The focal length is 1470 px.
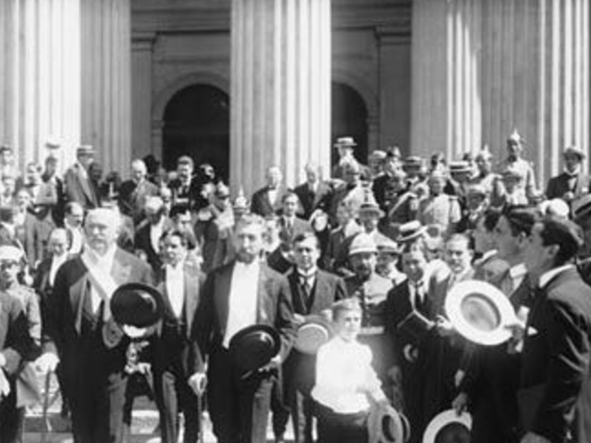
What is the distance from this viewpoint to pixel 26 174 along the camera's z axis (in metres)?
15.7

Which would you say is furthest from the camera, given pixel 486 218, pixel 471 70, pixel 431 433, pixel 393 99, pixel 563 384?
pixel 393 99

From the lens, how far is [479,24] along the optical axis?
19.2m

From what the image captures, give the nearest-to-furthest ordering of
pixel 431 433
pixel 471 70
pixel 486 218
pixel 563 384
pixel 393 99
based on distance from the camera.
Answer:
1. pixel 563 384
2. pixel 431 433
3. pixel 486 218
4. pixel 471 70
5. pixel 393 99

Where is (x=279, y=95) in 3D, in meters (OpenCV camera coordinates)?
(-0.19, -1.50, 17.47)

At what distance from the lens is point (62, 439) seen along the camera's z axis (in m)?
11.3

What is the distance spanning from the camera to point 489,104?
59.9 feet

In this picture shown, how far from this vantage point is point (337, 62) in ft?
87.1

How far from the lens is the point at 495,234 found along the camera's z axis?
7.99m

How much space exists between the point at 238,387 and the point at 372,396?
1004mm

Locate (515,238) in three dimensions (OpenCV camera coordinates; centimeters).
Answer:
(114, 9, 766)

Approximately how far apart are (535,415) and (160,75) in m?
20.4

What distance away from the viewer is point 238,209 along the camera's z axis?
47.5 feet

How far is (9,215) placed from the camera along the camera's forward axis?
13.9 m

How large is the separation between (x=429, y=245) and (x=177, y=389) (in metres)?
2.29

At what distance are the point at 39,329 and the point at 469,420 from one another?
2.96 meters

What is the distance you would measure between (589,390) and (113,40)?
1314 cm

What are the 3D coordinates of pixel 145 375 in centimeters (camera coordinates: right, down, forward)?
(-102, 105, 997)

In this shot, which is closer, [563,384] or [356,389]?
[563,384]

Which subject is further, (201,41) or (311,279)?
(201,41)

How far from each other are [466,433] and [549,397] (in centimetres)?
160

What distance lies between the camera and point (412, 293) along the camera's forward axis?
32.0 feet

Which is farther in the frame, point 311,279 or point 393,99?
point 393,99
